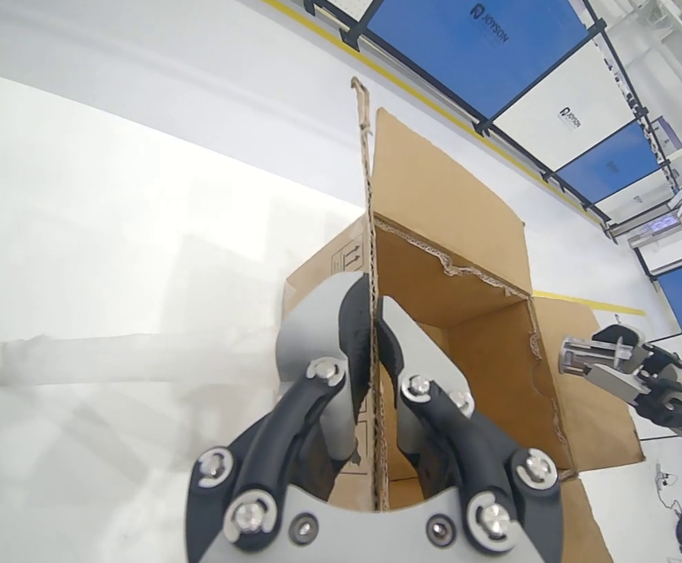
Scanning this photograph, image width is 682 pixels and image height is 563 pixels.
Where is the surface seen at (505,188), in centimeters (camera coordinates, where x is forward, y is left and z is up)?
(271.1, -139.8, 80.1)

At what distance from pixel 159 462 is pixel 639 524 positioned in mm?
3030

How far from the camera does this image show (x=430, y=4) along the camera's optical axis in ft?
6.47

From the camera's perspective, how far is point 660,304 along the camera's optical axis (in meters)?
4.66

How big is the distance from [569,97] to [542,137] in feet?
1.44

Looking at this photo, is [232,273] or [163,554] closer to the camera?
[163,554]

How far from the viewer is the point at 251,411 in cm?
33.2

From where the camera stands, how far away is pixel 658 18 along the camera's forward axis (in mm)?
3880

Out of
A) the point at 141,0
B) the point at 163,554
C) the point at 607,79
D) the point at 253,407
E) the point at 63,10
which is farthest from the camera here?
the point at 607,79

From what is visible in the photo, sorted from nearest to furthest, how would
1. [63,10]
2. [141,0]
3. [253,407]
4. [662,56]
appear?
[253,407] < [63,10] < [141,0] < [662,56]

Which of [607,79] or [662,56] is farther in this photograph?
[662,56]

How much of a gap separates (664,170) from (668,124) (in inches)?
57.48

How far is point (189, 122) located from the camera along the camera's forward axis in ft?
3.97

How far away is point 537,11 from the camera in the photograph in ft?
6.54

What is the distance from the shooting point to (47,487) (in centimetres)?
23.2

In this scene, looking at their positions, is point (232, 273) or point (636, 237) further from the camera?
point (636, 237)

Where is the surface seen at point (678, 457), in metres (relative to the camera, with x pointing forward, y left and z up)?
(2.622, -3.289, -1.718)

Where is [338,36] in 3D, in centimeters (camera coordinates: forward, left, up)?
(206.6, 2.1, 151.8)

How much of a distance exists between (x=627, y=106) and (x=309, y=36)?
287.7 centimetres

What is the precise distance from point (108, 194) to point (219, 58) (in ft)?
4.58

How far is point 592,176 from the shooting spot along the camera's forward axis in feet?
11.66

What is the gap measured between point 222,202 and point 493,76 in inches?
110.71

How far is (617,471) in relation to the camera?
1891 millimetres
